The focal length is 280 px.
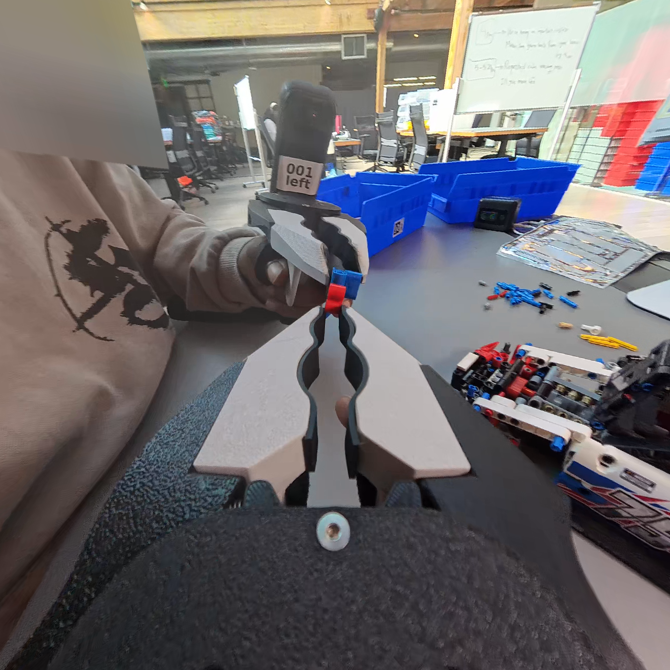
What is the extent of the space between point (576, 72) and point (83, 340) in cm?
359.7

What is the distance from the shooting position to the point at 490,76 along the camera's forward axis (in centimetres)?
230.2

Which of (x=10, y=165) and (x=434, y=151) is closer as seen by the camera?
(x=10, y=165)

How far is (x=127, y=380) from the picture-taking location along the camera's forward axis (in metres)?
0.232

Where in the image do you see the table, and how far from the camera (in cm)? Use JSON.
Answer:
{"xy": [417, 290], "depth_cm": 40.8}

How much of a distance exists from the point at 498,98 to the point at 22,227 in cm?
331.8

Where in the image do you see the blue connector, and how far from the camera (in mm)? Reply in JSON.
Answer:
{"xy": [350, 282], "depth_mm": 148}

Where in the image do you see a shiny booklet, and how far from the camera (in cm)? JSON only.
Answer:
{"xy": [576, 250], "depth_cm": 45.4}

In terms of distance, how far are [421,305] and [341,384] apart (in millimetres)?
175

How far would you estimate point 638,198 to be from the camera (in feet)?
10.867

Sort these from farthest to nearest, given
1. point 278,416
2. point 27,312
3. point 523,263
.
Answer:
point 523,263 → point 27,312 → point 278,416

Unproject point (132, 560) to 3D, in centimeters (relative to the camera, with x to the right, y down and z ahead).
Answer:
(-3.5, 3.9, 4.9)

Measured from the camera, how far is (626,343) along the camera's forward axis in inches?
11.25

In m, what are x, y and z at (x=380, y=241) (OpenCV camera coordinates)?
(0.083, -0.173, 0.518)

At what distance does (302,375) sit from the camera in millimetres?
92

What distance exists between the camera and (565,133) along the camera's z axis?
167.83 inches

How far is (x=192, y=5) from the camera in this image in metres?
4.815

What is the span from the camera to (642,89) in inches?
127.20

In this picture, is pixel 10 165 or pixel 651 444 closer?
pixel 651 444

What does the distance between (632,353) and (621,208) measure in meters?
4.126
